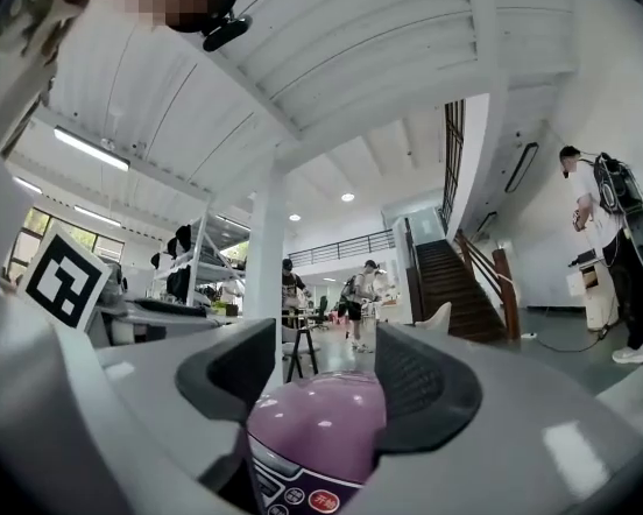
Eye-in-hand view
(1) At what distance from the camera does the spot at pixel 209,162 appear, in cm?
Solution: Approximately 190.1 cm.
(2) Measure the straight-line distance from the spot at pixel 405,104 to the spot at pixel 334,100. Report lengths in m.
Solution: Approximately 0.658 m.
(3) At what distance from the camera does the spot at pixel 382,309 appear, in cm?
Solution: Approximately 298.0 cm.
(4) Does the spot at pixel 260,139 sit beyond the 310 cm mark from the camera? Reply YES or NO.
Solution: NO.
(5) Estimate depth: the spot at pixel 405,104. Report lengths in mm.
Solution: Approximately 1046 mm.
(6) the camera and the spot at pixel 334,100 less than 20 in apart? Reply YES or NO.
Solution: NO.
